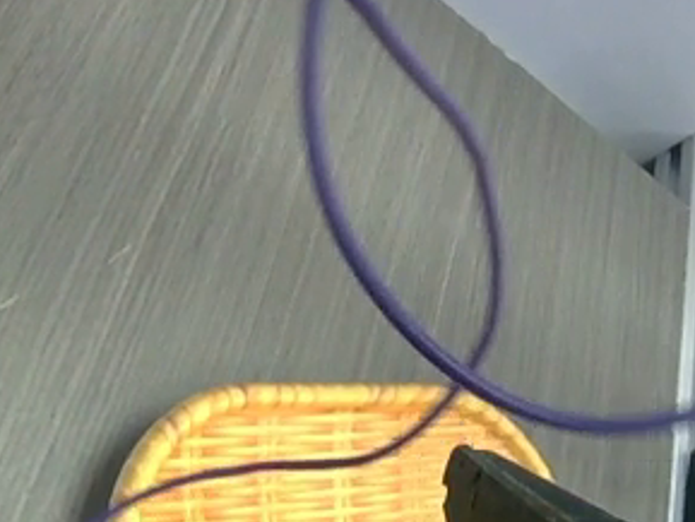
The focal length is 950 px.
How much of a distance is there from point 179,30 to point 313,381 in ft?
0.505

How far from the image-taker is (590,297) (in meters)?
0.494

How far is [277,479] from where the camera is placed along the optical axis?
0.317 meters

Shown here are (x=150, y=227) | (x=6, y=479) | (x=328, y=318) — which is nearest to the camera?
(x=6, y=479)

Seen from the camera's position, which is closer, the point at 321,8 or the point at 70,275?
the point at 70,275

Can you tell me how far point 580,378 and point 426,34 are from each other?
0.185m

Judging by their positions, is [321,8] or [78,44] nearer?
[78,44]

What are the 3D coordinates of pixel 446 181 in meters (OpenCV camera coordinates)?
(0.044, -0.036, 0.460)

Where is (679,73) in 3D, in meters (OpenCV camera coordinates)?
(0.187, -0.106, 0.589)

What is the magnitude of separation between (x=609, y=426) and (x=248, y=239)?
20.5 centimetres

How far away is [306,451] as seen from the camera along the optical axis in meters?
0.326

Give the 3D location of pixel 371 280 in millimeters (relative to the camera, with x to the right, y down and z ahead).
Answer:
(9, 9, 403)

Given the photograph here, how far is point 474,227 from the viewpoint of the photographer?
45.9 centimetres

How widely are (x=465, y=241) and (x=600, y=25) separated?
0.627 feet

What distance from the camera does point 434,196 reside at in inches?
17.68

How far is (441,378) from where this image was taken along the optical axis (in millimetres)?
406

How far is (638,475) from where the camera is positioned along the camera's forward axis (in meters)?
0.463

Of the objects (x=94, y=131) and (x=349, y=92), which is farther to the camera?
(x=349, y=92)

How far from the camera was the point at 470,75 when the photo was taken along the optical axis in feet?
1.656

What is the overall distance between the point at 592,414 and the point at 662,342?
8.0 centimetres

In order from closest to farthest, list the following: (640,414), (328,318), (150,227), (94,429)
(94,429), (150,227), (328,318), (640,414)

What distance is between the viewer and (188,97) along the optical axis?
1.245 ft

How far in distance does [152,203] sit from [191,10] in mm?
98
